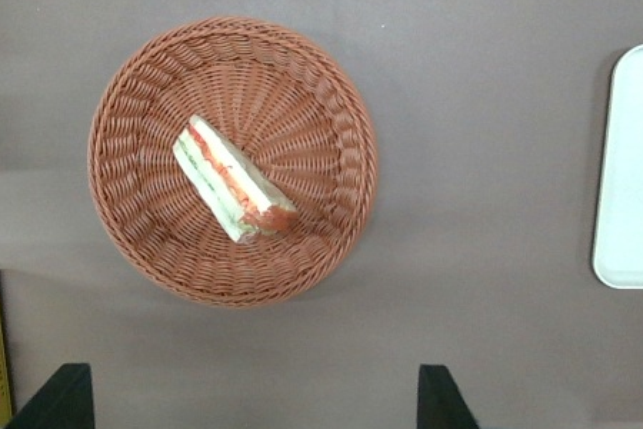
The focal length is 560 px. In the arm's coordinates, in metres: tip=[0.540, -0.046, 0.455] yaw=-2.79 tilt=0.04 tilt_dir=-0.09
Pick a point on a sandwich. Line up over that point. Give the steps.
Sandwich: at (233, 180)
Spot straight below the gripper: (303, 184)
Offset right in the picture ≈ -0.062 m
Offset up in the picture ≈ 0.014 m
Picture right, in the arm's axes = (cos(yaw), sin(yaw)) = (cos(-2.79), sin(-2.79)) = (-0.939, -0.344)
Picture up, in the arm's axes = (-sin(yaw), cos(yaw)) = (0.344, -0.939)
Move = offset right * picture right + offset up * picture up = -0.062 * (-0.939, -0.344) + 0.014 * (0.344, -0.939) = (0.063, 0.008) m
Target = tip + move = (0.540, -0.046) + (0.063, 0.008) = (0.603, -0.038) m
Distance to move = sqrt(0.063^2 + 0.008^2) = 0.064 m
Lined up already (within 0.02 m)? 0.064 >= 0.02, so no
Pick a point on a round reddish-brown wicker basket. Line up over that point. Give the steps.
Round reddish-brown wicker basket: at (317, 110)
Spot straight below the gripper: (303, 184)
Offset right in the picture ≈ 0.016 m
Offset up in the picture ≈ 0.078 m
Picture right, in the arm's axes = (cos(yaw), sin(yaw)) = (cos(-2.79), sin(-2.79)) = (-0.939, -0.344)
Picture up, in the arm's axes = (-sin(yaw), cos(yaw)) = (0.344, -0.939)
Move = offset right * picture right + offset up * picture up = 0.016 * (-0.939, -0.344) + 0.078 * (0.344, -0.939) = (0.012, -0.079) m
Target = tip + move = (0.540, -0.046) + (0.012, -0.079) = (0.552, -0.125) m
Distance to move = sqrt(0.012^2 + (-0.079)^2) = 0.080 m
Lined up already (within 0.02 m)? 0.080 >= 0.02, so no
